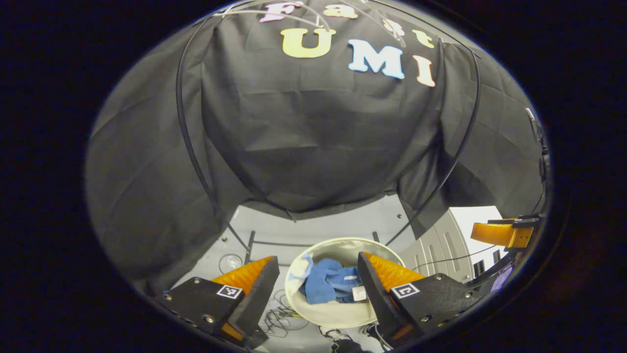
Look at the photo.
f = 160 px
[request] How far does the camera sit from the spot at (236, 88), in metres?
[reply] 0.321 m
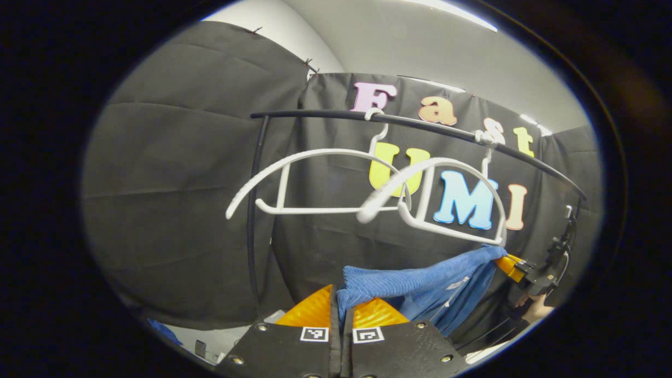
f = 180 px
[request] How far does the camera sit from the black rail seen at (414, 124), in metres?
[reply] 0.240 m
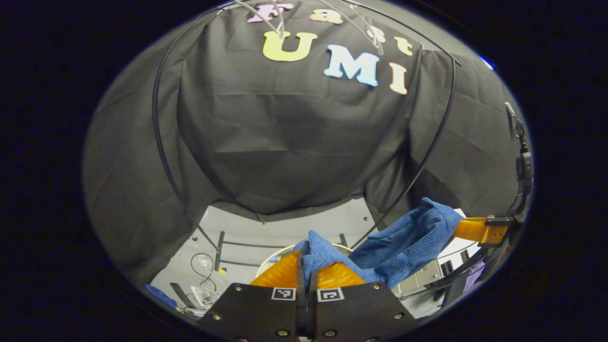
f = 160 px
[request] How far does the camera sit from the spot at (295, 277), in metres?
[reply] 0.083 m
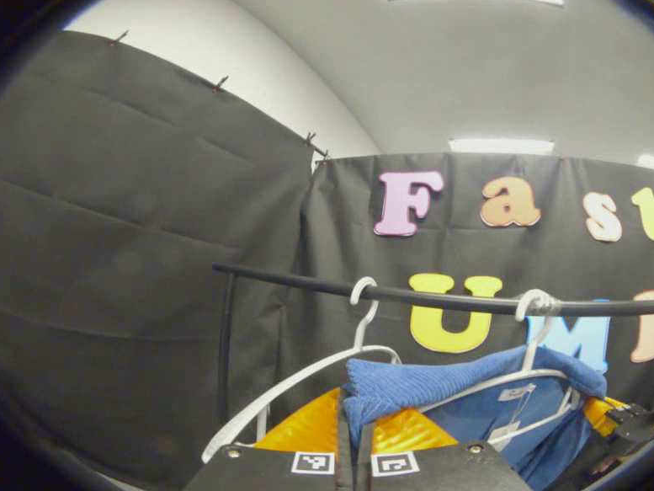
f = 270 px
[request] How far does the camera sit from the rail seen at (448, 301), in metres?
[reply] 0.254 m
